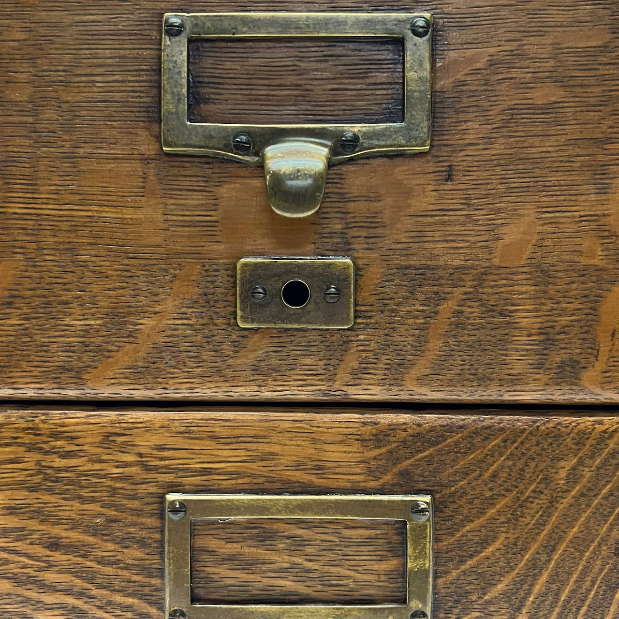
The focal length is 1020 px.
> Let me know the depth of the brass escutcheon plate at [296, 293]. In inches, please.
around 11.6 in
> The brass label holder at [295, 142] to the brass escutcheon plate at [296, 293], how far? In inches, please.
around 1.7 in
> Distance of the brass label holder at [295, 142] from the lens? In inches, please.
around 11.2 in
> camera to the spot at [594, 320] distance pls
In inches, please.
around 11.4 in
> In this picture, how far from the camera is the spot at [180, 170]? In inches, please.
around 11.3 in
